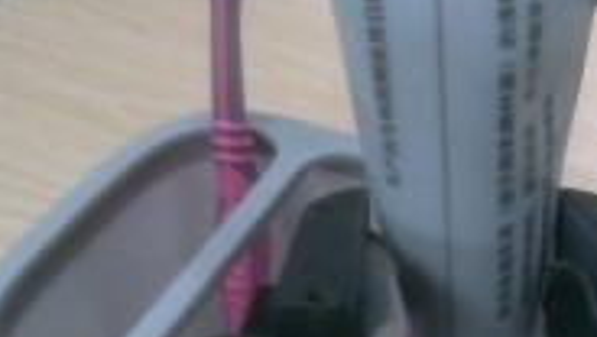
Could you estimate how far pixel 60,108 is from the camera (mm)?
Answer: 372 mm
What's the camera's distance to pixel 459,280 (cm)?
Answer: 8.3 cm
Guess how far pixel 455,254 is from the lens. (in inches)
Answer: 3.2 in
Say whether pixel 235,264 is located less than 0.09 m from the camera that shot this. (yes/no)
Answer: no
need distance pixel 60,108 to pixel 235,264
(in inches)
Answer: 10.5 in
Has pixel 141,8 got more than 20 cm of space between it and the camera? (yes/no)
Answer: yes
